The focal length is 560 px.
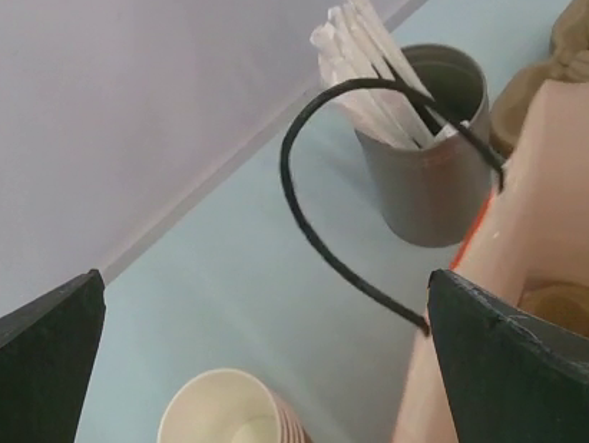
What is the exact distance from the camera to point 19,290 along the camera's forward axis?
0.593m

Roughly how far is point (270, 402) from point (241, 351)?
0.148 meters

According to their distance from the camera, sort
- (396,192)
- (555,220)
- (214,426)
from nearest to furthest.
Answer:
(555,220)
(214,426)
(396,192)

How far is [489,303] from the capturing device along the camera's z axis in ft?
0.387

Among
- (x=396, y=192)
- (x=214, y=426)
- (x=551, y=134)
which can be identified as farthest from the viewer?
(x=396, y=192)

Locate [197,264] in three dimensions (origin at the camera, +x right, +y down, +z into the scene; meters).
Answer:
(-0.106, 0.047, 0.606)

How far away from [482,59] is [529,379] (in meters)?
0.598

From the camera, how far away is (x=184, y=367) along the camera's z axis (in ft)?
1.801

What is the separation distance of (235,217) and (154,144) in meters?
0.119

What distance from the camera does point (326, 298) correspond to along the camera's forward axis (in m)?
0.540

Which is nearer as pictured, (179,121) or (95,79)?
(95,79)

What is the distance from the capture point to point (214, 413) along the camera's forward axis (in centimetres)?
41.4

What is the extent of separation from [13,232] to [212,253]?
204 mm

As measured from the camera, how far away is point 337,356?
0.508 m

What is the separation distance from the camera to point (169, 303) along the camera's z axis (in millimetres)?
592

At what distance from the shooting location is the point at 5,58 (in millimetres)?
454

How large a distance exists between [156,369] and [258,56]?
354mm

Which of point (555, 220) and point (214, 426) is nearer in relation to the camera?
point (555, 220)

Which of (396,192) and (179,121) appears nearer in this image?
(396,192)

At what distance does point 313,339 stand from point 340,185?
170 mm

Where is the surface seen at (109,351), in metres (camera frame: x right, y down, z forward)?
(-0.196, 0.138, 0.585)

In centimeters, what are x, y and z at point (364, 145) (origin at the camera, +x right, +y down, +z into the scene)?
(5.5, -6.0, 44.4)

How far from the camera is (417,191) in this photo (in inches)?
18.04
